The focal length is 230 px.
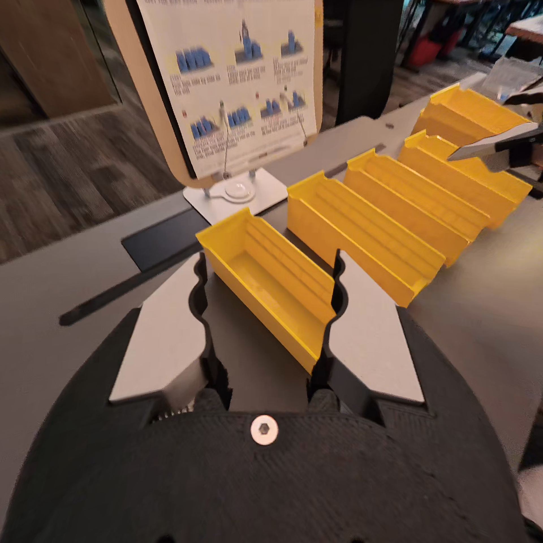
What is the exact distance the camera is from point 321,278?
1.123 ft

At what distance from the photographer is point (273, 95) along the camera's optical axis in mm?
385

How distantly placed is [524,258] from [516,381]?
1.066 feet

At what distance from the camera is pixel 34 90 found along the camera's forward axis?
5.675 feet

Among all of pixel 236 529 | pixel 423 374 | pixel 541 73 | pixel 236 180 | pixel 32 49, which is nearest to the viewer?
pixel 236 529

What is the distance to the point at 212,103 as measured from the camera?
33.0 cm

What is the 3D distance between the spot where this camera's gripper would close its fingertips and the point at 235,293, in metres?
0.266

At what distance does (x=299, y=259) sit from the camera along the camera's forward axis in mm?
359

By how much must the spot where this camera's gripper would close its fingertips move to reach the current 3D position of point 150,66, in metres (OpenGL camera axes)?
(-0.142, 0.227, -0.114)

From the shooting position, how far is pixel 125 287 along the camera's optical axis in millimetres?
402

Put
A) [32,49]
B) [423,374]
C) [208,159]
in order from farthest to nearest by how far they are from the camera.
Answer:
[32,49] > [208,159] > [423,374]

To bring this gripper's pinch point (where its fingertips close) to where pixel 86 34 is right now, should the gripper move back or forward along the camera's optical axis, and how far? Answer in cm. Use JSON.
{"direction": "forward", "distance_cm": 172.4}

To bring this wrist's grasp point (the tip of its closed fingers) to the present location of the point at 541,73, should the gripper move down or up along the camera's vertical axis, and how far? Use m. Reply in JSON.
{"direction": "up", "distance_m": 0.979}

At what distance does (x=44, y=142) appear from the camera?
5.762ft

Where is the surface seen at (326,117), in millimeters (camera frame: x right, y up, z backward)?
(588, 1641, -2423)

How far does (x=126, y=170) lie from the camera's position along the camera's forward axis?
166.1 cm

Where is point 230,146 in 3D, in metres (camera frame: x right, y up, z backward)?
(-0.066, 0.202, -0.369)

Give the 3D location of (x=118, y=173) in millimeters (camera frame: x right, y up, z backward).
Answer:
(-1097, 704, -1638)

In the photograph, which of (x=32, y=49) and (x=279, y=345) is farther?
(x=32, y=49)

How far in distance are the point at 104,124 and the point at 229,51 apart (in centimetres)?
234.2

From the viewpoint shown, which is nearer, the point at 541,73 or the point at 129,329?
the point at 129,329

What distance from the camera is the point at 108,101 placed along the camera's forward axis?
2055mm

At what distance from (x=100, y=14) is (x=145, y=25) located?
443.4 cm

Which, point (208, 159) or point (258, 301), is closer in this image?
point (258, 301)

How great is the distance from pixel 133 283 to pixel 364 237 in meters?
0.450

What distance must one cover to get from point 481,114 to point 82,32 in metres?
2.627

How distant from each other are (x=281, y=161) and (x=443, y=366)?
684mm
